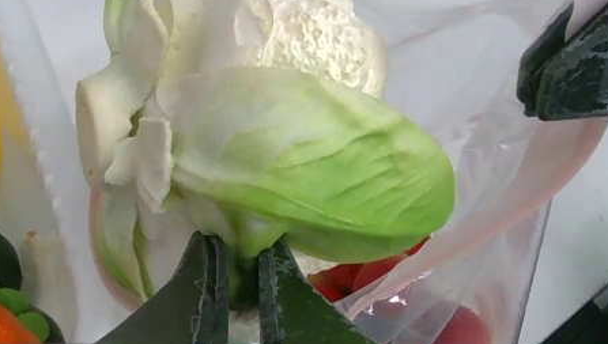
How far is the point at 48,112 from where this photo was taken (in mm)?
254

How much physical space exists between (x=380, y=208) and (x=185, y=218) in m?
0.04

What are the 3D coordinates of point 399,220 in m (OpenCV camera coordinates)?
(0.019, 0.010, 0.122)

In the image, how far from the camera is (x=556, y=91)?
132 millimetres

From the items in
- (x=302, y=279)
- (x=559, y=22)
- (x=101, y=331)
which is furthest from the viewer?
(x=101, y=331)

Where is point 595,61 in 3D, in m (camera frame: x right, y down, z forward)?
(0.060, -0.023, 0.127)

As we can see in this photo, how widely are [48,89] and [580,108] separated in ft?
0.71

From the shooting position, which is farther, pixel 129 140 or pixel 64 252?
pixel 64 252

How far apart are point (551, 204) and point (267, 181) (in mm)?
437

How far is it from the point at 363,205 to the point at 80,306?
0.16 meters

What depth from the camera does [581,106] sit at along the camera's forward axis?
133 millimetres

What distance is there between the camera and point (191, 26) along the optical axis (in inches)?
5.21

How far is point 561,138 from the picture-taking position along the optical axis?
0.16 meters

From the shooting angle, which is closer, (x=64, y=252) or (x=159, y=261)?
(x=159, y=261)

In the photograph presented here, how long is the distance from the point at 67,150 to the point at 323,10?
0.535ft

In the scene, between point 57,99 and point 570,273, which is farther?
point 570,273

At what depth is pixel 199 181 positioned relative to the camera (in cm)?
12.0

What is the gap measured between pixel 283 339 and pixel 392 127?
5.5 cm

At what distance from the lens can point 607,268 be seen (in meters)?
0.49

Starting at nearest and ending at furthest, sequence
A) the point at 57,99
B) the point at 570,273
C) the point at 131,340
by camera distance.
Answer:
the point at 131,340 → the point at 57,99 → the point at 570,273

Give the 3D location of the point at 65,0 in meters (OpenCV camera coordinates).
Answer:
(-0.189, -0.135, 0.452)

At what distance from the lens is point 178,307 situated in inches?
3.61

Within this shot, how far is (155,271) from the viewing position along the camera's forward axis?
13.8 centimetres
